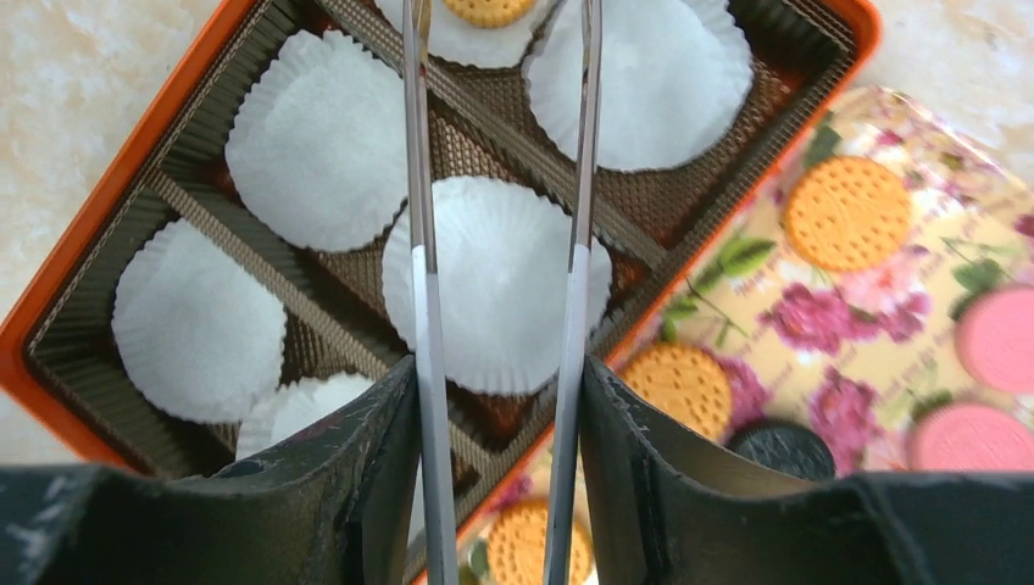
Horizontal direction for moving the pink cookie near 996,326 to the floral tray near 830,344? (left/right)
Left
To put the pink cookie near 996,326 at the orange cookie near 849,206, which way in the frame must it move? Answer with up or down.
Up
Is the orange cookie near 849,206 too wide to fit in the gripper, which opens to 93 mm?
No
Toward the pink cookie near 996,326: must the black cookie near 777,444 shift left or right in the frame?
Right
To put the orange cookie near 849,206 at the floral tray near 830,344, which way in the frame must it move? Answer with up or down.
Down
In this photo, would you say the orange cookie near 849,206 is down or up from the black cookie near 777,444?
Up
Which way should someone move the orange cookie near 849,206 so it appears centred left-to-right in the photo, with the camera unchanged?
Left
